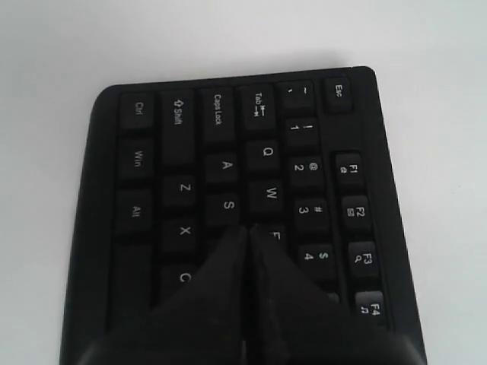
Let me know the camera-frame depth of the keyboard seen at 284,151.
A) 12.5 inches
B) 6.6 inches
B
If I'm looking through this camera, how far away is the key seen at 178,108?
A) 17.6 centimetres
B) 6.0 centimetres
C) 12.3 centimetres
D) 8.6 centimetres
A
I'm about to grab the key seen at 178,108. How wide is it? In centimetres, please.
1.4 centimetres
